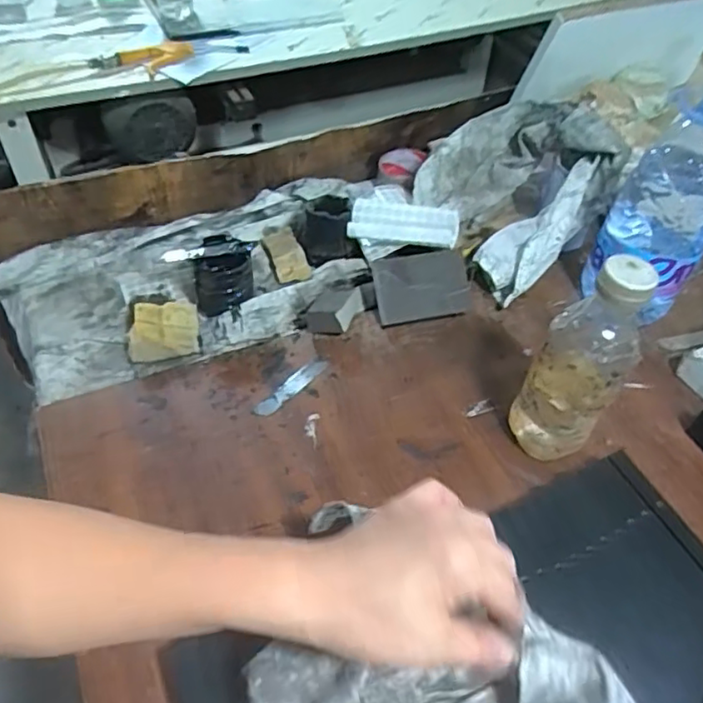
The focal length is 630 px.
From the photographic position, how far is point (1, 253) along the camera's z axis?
73.4 centimetres

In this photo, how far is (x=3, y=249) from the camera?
73.5 centimetres

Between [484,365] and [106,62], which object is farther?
[106,62]

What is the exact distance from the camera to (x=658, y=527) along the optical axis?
19.88 inches

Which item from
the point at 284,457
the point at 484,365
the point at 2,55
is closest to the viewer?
the point at 284,457

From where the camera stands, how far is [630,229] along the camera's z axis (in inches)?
25.86

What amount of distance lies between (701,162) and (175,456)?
1.847ft

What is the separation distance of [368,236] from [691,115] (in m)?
0.338

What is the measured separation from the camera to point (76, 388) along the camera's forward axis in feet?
2.047

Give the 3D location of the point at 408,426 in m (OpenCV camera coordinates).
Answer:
(0.055, 0.072, 0.601)

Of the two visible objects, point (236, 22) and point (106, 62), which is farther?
point (236, 22)

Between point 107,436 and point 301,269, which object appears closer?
point 107,436

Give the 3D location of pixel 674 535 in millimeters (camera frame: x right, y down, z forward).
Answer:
(258, 147, 501)

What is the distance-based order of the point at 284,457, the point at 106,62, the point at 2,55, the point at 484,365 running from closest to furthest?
the point at 284,457, the point at 484,365, the point at 106,62, the point at 2,55

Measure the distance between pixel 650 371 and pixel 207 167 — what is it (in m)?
0.554

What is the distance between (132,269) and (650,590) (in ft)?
2.043

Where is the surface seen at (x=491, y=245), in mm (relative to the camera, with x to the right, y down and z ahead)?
(163, -123, 726)

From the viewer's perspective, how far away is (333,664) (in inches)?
14.46

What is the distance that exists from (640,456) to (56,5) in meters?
1.235

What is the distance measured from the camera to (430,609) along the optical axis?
11.57 inches

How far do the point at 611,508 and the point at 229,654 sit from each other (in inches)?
12.51

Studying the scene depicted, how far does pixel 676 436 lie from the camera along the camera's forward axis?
614mm

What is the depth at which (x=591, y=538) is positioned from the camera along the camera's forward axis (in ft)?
1.627
